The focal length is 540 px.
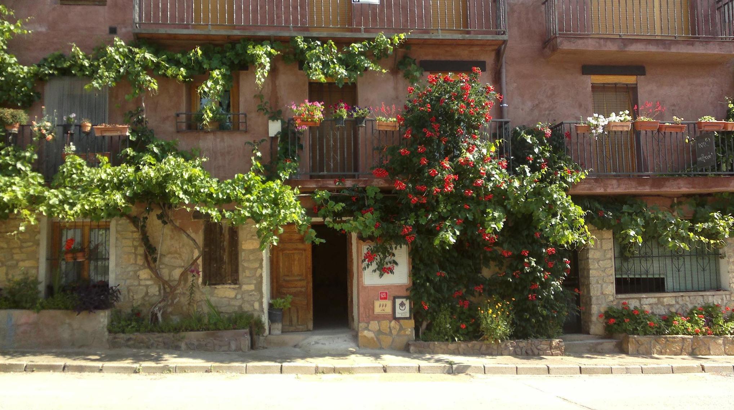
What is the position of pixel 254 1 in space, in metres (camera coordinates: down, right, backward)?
(-4.09, -2.26, -10.83)

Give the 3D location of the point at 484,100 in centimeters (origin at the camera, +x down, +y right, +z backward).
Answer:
(-185, 207, -950)

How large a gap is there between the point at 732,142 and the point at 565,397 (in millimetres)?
7051

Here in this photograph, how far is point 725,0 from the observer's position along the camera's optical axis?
11742 millimetres

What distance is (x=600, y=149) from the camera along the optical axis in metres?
11.4

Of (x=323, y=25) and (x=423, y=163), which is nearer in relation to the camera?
(x=423, y=163)

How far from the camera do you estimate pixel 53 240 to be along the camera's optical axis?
10.2m

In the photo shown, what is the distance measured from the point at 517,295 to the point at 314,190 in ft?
13.9

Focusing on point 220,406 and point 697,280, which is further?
point 697,280

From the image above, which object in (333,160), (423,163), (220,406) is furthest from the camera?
(333,160)

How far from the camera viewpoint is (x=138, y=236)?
998 cm

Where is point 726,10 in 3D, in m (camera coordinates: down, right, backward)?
(-4.27, 7.90, -11.80)

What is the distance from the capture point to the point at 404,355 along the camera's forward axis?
940 cm

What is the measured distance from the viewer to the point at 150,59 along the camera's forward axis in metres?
9.86

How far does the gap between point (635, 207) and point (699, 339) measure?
2704 mm

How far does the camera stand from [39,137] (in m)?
9.51

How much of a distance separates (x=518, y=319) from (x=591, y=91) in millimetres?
5243

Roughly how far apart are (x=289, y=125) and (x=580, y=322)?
7.10 metres

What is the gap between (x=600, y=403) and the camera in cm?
701

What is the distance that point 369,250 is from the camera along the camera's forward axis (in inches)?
384

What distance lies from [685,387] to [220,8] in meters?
10.7

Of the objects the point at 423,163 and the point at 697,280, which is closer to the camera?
the point at 423,163

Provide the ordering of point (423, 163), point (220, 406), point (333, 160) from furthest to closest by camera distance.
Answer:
point (333, 160)
point (423, 163)
point (220, 406)
